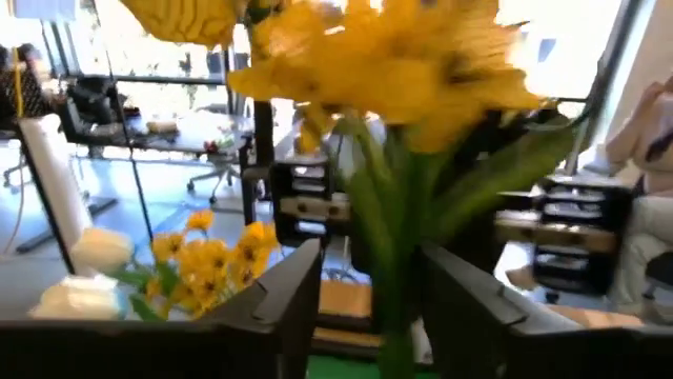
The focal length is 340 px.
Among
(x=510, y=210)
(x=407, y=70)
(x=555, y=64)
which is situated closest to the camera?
(x=407, y=70)

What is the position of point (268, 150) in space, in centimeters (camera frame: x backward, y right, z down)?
(-82.5, -17.2, -10.3)

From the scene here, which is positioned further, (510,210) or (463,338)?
(510,210)

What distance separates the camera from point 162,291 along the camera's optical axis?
0.282m

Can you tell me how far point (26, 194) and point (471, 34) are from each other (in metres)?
3.606

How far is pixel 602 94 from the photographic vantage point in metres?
2.739

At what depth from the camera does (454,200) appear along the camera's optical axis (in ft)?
0.388

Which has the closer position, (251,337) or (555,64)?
(251,337)

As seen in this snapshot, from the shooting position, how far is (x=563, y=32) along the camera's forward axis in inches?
103.51

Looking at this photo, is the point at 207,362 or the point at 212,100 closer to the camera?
the point at 207,362

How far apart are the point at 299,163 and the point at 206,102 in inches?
127.41

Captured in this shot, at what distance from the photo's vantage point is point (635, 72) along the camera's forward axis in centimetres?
241.1

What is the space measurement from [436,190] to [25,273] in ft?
8.319

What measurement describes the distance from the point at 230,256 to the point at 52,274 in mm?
2219

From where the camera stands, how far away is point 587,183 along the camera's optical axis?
0.169m

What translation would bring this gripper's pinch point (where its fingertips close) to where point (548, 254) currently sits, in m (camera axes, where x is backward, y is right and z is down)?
(-0.063, 0.096, 0.012)

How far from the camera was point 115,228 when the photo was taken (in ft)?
7.548

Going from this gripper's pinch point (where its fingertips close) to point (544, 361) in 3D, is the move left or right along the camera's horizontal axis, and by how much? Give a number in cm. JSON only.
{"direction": "right", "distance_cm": 1.9}

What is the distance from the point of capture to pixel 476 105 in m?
0.097

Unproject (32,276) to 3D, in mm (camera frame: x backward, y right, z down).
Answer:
(-1855, -1692, 459)

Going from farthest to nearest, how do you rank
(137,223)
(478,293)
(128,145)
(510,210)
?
(137,223) > (128,145) > (510,210) > (478,293)

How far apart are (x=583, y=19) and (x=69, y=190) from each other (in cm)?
352.7

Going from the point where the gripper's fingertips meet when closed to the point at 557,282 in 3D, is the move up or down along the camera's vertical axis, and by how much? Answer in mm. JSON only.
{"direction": "down", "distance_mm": 25}

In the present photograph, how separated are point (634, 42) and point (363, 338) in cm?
309.6

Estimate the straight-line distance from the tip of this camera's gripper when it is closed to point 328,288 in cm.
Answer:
54.9

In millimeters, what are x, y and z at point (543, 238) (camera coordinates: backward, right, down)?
(-168, 101, 23)

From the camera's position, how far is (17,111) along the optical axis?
1.516 metres
